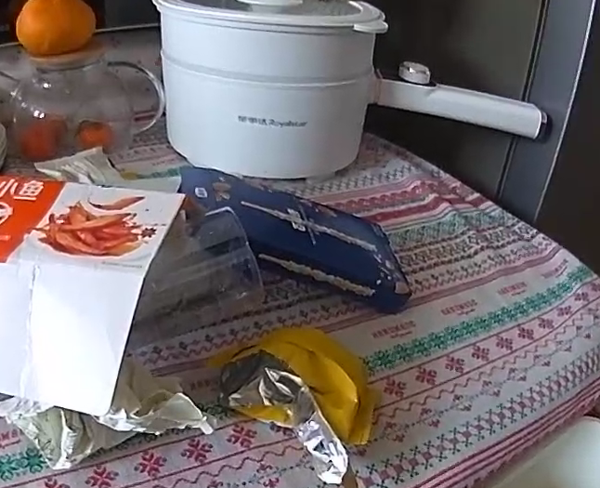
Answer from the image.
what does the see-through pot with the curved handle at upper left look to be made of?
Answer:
Clear glass
Can you tell me whether the white electric pot at (x=257, y=88) or the yellow foil wrapper at (x=313, y=376) is closer to the camera? Reply in plain English.
Answer:
I'd say the yellow foil wrapper.
Does the surface at (x=482, y=102) lie farther from the camera than the surface at (x=224, y=427)? Reply YES or NO.
Answer:
YES
What's the camera depth reading for the orange-and-white snack carton at (x=44, y=283)? No need to be exact. Reply in plain English.
Answer:
Depth: 25 centimetres.
Less than 47 centimetres from the camera: is that where the surface at (x=233, y=285) is? Reply YES or NO.
Answer:
YES
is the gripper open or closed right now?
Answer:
Can't tell from this view
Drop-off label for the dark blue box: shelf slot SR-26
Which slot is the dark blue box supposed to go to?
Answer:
The dark blue box goes to shelf slot SR-26.
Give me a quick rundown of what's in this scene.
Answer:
A table with a patterned cloth holds a white electric pot with a long handle, next to a clear teapot with an orange fruit on top. In front are a dark blue box, an orange-and-white carton, a clear plastic container and some crumpled wrappers, one of them yellow and silver.
